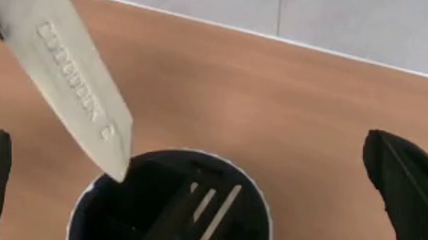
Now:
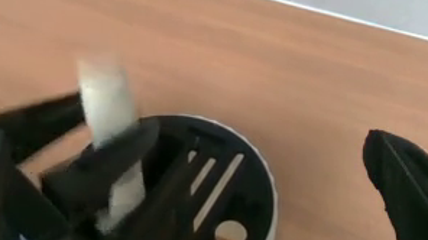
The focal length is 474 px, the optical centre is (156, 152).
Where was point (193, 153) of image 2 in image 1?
[195, 185]
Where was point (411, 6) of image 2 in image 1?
[404, 44]
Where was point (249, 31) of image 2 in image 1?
[251, 67]
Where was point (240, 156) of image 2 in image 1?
[238, 187]
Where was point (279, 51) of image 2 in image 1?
[280, 86]
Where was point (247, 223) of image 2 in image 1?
out of view
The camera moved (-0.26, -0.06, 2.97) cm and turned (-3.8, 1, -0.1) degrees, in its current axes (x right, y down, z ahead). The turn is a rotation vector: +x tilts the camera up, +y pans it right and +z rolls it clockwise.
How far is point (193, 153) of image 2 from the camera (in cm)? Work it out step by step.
Match in image 1: (195, 185)
Lens distortion: small
Corrected for the turn = (195, 185) rotated by (3.8, -1, 0.1) degrees = (187, 154)
Shift in x = 187 - 193 = -6 px, too small to triangulate
Estimated depth ≈ 35.0 cm
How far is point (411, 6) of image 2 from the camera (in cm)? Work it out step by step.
Match in image 1: (404, 44)
Lens distortion: small
Corrected for the turn = (404, 44) rotated by (3.8, -1, 0.1) degrees = (398, 12)
Shift in x = 398 - 411 = -13 px
Pixels from centre = 398 - 156 = 242 px
Depth = (focal length · move right - pixels from centre · move ahead) / shift = (474 · (-0.26) - 242 · 2.97) / (-13) = (-123.24 - 718.74) / (-13) = -841.98 / (-13) = 64.8 cm
